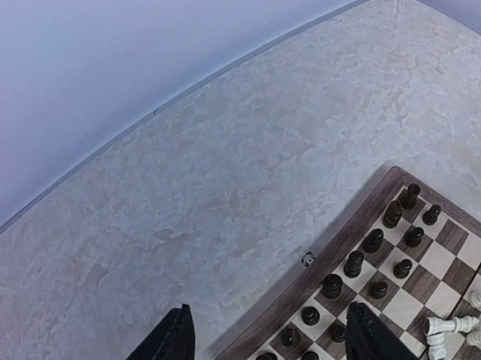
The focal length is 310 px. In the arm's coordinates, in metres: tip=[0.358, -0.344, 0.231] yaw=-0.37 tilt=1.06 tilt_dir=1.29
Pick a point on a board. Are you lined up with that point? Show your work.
Board: at (448, 257)
Spot straight below the gripper: (301, 341)
Error right in the image ~ 0.155 m
Error up in the image ~ 0.062 m
Image right, in the arm's axes = (cos(yaw), sin(yaw)) = (cos(-0.37), sin(-0.37)) = (0.932, -0.362)
Image up, in the arm's axes = (-sin(yaw), cos(yaw)) = (0.362, 0.932)
Move = error right * image right + error up * image up = 0.155 * (0.932, -0.362) + 0.062 * (0.362, 0.932) = (0.167, 0.002) m
Target = tip + move = (0.358, -0.344) + (0.167, 0.002) = (0.525, -0.342) m
Length of the move = sqrt(0.167**2 + 0.002**2) = 0.167 m
Lined up (within 0.02 m)? 0.167 >= 0.02, so no
